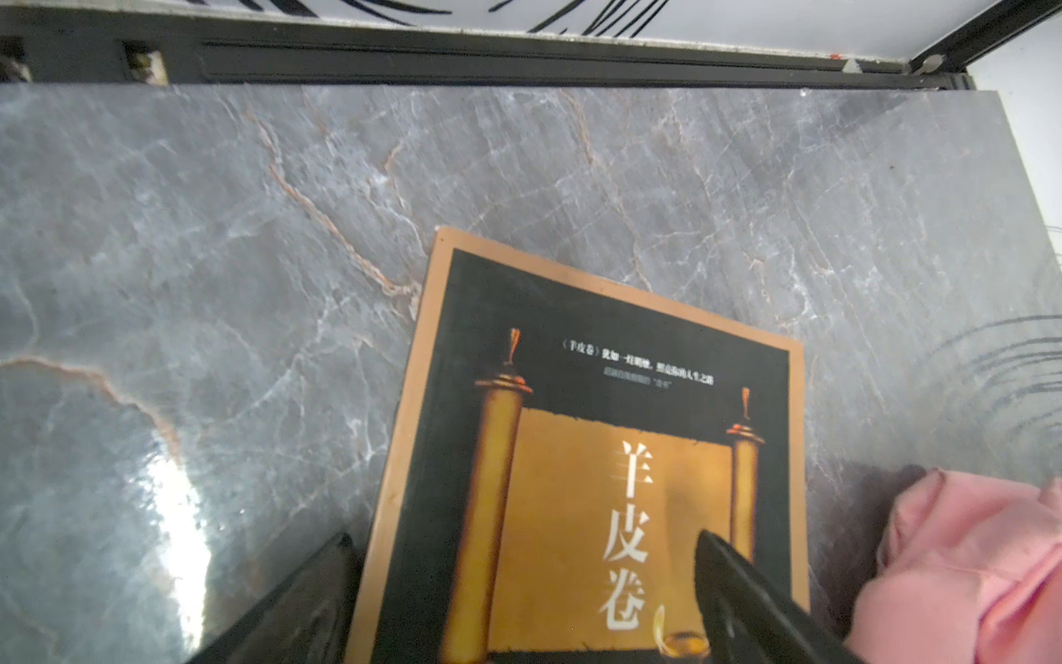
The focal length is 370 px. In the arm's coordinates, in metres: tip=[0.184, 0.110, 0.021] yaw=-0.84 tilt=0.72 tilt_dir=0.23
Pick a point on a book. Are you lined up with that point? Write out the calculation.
Book: at (599, 425)
Where the gripper would land if lowered straight down: (514, 543)
Offset right in the image ≈ 0.028 m
Offset up in the image ≈ 0.028 m
Image right, in the arm's axes = (cos(yaw), sin(yaw)) = (cos(-0.84), sin(-0.84)) = (0.667, -0.745)
Image up, in the arm's axes = (-sin(yaw), cos(yaw)) = (0.745, 0.667)
Move = offset right × image right + offset up × image up = 0.028 × (0.667, -0.745) + 0.028 × (0.745, 0.667) = (0.040, -0.002) m
Goal = tip + move = (0.184, 0.110) + (0.040, -0.002) = (0.224, 0.108) m
Distance to move = √(0.040² + (-0.002)²) = 0.040 m
Lined up (within 0.02 m)? 0.040 ≥ 0.02, so no
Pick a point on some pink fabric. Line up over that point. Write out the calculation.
Pink fabric: at (960, 600)
Where the gripper would land if lowered straight down: (514, 543)
Offset right in the image ≈ 0.157 m
Offset up in the image ≈ -0.030 m
Image right, in the arm's axes = (cos(yaw), sin(yaw)) = (cos(-0.84), sin(-0.84)) = (0.667, -0.745)
Image up, in the arm's axes = (-sin(yaw), cos(yaw)) = (0.745, 0.667)
Move = offset right × image right + offset up × image up = 0.157 × (0.667, -0.745) + (-0.030) × (0.745, 0.667) = (0.082, -0.137) m
Goal = tip + move = (0.184, 0.110) + (0.082, -0.137) = (0.266, -0.027) m
Distance to move = √(0.082² + (-0.137)²) = 0.160 m
Lined up to begin with (within 0.02 m)? 0.160 ≥ 0.02, so no
